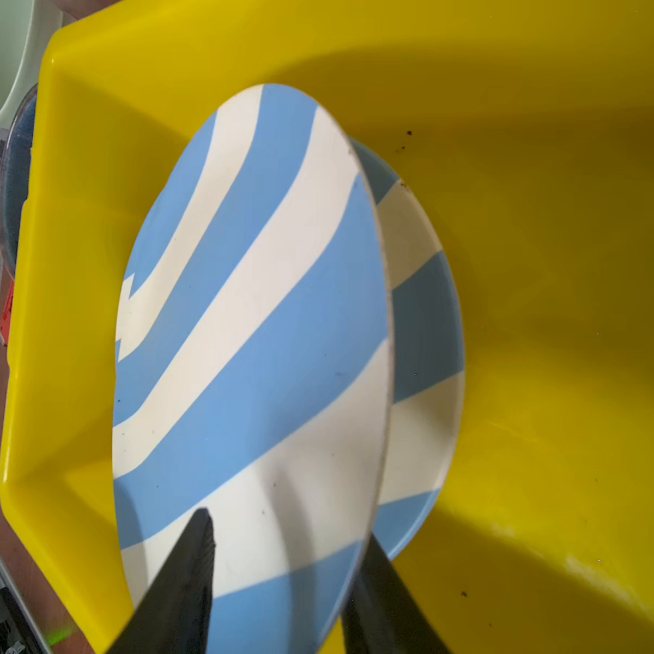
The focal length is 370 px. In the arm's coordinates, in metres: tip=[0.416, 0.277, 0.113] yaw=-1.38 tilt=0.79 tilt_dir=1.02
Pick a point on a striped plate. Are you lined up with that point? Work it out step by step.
Striped plate: pixel (253, 396)
Spot straight below the gripper: (270, 528)
Error right in the image ≈ -0.015 m
Error up in the image ≈ 0.028 m
Image right, in the arm's axes = (cos(yaw), sin(yaw)) = (cos(-1.38), sin(-1.38)) = (0.190, -0.982)
Image up, in the arm's axes = (-sin(yaw), cos(yaw)) = (0.982, 0.190)
Move = error right * image right + error up * image up = -0.015 * (0.190, -0.982) + 0.028 * (0.982, 0.190) = (0.025, 0.020) m
New position = tip + move = (0.416, 0.277) + (0.025, 0.020) = (0.441, 0.297) m
Length of the move = sqrt(0.025^2 + 0.020^2) = 0.032 m
Lined up (within 0.02 m)? 0.032 >= 0.02, so no
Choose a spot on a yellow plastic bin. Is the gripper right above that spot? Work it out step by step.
Yellow plastic bin: pixel (598, 139)
Spot straight below the gripper: (270, 528)
Error right in the image ≈ 0.075 m
Error up in the image ≈ 0.111 m
Image right, in the arm's axes = (cos(yaw), sin(yaw)) = (cos(-1.38), sin(-1.38)) = (0.190, -0.982)
Image up, in the arm's axes = (-sin(yaw), cos(yaw)) = (0.982, 0.190)
Move = error right * image right + error up * image up = 0.075 * (0.190, -0.982) + 0.111 * (0.982, 0.190) = (0.123, -0.053) m
New position = tip + move = (0.416, 0.277) + (0.123, -0.053) = (0.539, 0.224) m
Length of the move = sqrt(0.123^2 + (-0.053)^2) = 0.134 m
Lined up (within 0.02 m)? 0.134 >= 0.02, so no
